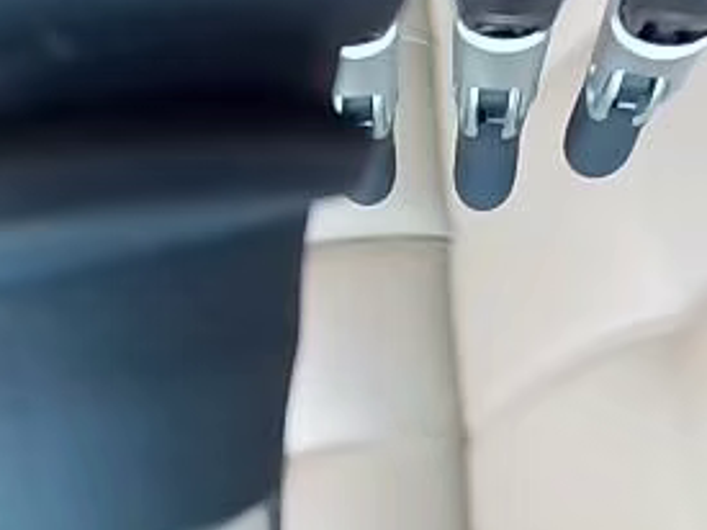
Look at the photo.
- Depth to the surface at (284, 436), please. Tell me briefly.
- 7 cm, roughly.
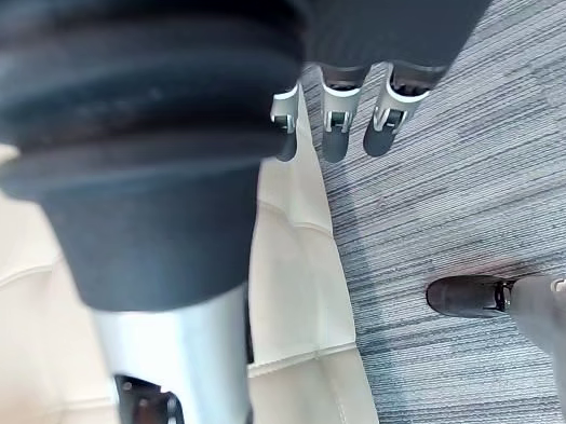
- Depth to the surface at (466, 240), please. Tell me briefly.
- 54 cm, roughly.
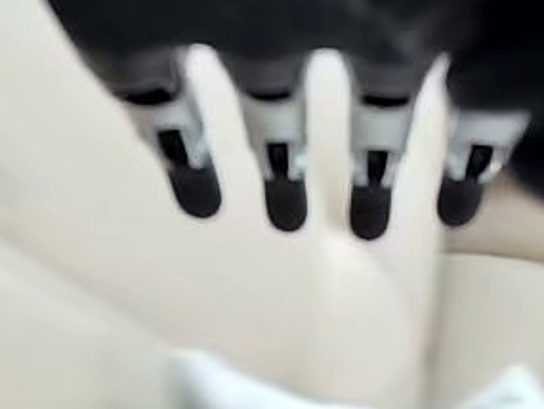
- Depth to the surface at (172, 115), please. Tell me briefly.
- 14 cm, roughly.
